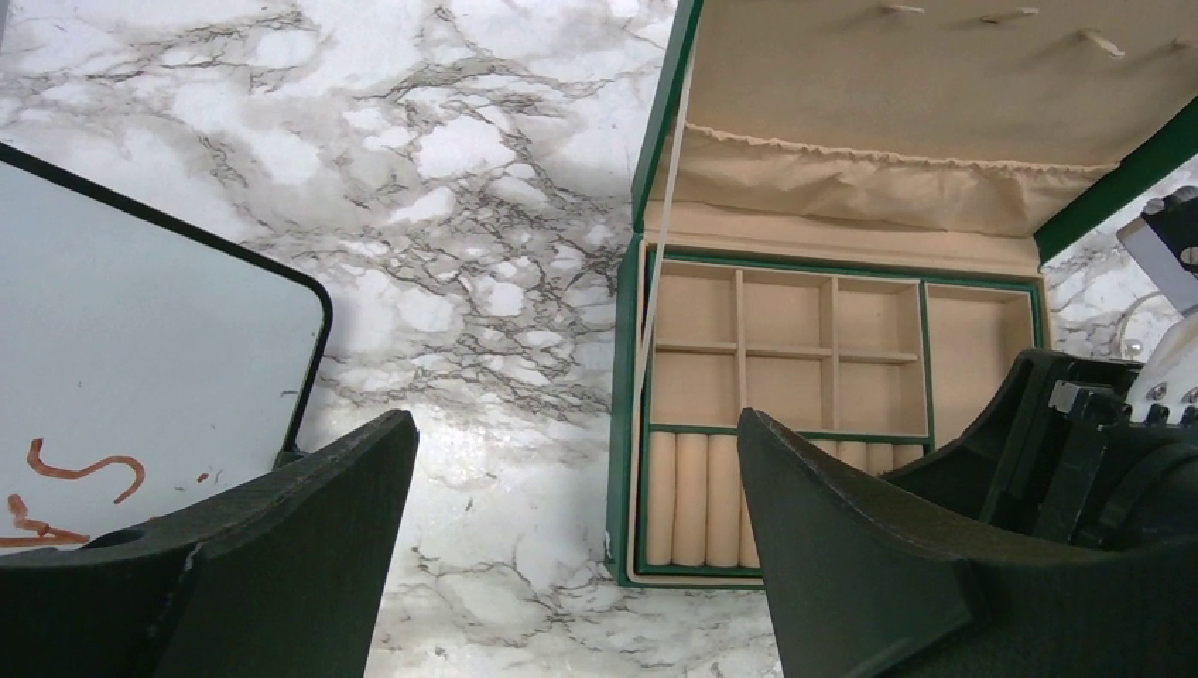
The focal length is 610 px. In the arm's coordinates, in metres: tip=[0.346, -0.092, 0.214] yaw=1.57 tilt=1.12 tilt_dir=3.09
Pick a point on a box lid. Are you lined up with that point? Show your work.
Box lid: at (962, 119)
Going straight down, the gripper lands at: (550, 465)
Offset right in the image ~ 0.174 m
Offset up in the image ~ 0.141 m
Image right, in the arm's axes = (cos(yaw), sin(yaw)) = (cos(1.57), sin(1.57)) = (0.001, 1.000)
Image up, in the arm's axes = (-sin(yaw), cos(yaw)) = (-1.000, 0.001)
Move = offset right * image right + offset up * image up = 0.174 * (0.001, 1.000) + 0.141 * (-1.000, 0.001) = (-0.141, 0.174) m
New position = tip + move = (0.346, -0.092) + (-0.141, 0.174) = (0.205, 0.082) m
Distance to move = sqrt((-0.141)**2 + 0.174**2) = 0.224 m
Lined up (within 0.02 m)? 0.224 >= 0.02, so no
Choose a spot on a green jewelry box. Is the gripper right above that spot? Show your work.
Green jewelry box: at (917, 141)
Going straight down, the gripper lands at: (550, 465)
Offset right in the image ~ 0.162 m
Offset up in the image ~ 0.138 m
Image right, in the arm's axes = (cos(yaw), sin(yaw)) = (cos(1.57), sin(1.57)) = (0.001, 1.000)
Image up, in the arm's axes = (-sin(yaw), cos(yaw)) = (-1.000, 0.001)
Move = offset right * image right + offset up * image up = 0.162 * (0.001, 1.000) + 0.138 * (-1.000, 0.001) = (-0.138, 0.162) m
New position = tip + move = (0.346, -0.092) + (-0.138, 0.162) = (0.208, 0.070) m
Distance to move = sqrt((-0.138)**2 + 0.162**2) = 0.213 m
Lined up (within 0.02 m)? 0.213 >= 0.02, so no
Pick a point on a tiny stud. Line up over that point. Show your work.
Tiny stud: at (1087, 34)
Going straight down, the gripper lands at: (550, 465)
Offset right in the image ~ 0.193 m
Offset up in the image ~ 0.148 m
Image right, in the arm's axes = (cos(yaw), sin(yaw)) = (cos(1.57), sin(1.57)) = (0.001, 1.000)
Image up, in the arm's axes = (-sin(yaw), cos(yaw)) = (-1.000, 0.001)
Move = offset right * image right + offset up * image up = 0.193 * (0.001, 1.000) + 0.148 * (-1.000, 0.001) = (-0.148, 0.193) m
New position = tip + move = (0.346, -0.092) + (-0.148, 0.193) = (0.198, 0.101) m
Distance to move = sqrt((-0.148)**2 + 0.193**2) = 0.243 m
Lined up to begin with (within 0.02 m)? 0.243 >= 0.02, so no
